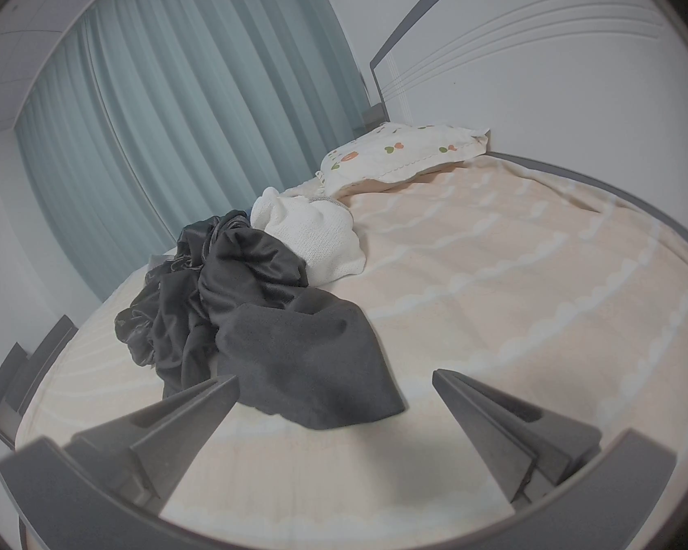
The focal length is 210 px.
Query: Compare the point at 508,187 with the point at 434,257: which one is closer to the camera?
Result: the point at 434,257
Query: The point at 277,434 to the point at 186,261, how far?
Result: 0.287 metres
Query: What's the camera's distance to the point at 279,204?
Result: 0.263 metres
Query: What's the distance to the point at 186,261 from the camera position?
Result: 0.282 metres
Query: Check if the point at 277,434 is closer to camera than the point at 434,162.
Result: yes
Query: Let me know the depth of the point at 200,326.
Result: 0.203 metres
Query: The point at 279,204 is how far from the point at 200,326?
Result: 0.181 metres
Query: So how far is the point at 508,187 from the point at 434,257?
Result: 0.230 metres
